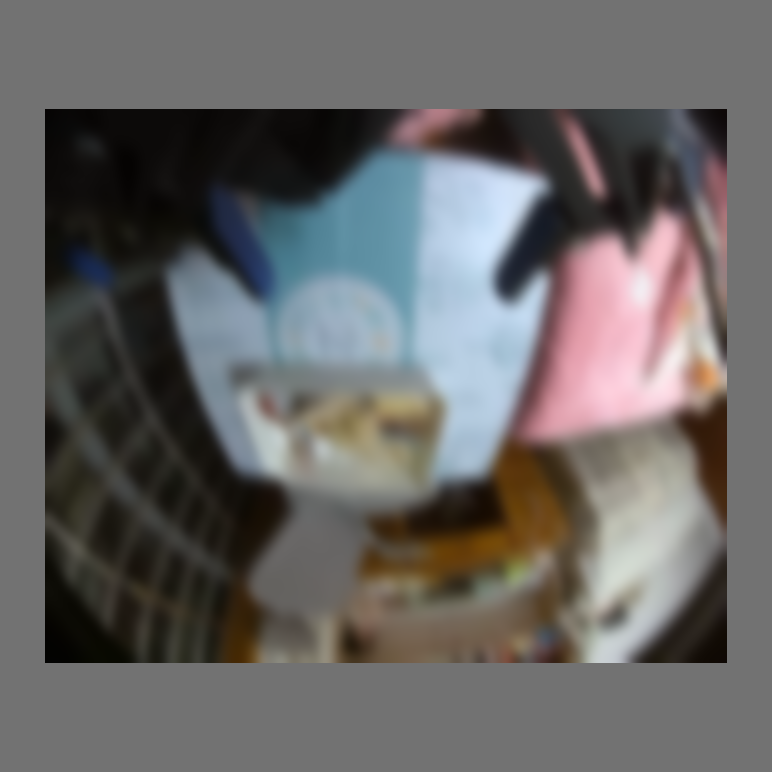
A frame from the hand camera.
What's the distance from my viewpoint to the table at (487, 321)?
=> 15.7 in
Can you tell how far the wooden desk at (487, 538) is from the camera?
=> 39.1 in
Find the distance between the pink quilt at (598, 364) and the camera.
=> 23.4 in
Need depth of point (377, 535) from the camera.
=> 41.3 in
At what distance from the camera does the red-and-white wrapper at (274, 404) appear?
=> 15.6 in
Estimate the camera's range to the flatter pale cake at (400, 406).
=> 15.6 in
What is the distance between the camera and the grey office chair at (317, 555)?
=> 28.6 in
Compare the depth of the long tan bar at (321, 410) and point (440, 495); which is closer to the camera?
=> the long tan bar at (321, 410)
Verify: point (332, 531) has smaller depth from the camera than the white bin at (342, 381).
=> nope
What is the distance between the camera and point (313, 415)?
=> 14.6 in
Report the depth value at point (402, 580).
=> 37.8 in
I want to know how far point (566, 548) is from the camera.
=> 37.5 in
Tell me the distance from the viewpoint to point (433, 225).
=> 12.6 in
